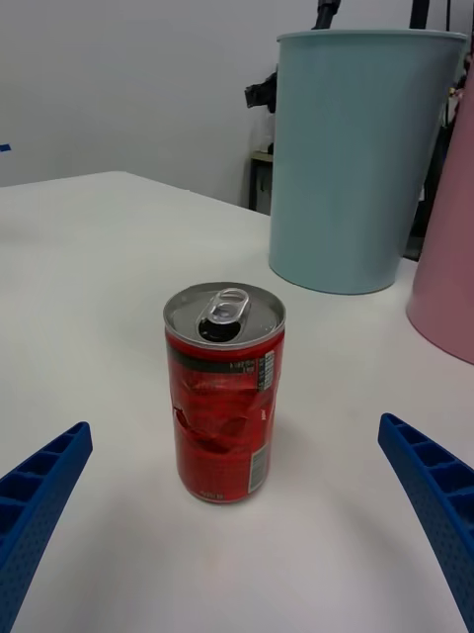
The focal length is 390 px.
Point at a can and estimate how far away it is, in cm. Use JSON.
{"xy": [223, 396], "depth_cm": 15.9}
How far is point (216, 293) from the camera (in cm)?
18.1
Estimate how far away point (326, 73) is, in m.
0.305
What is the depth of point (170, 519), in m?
0.193
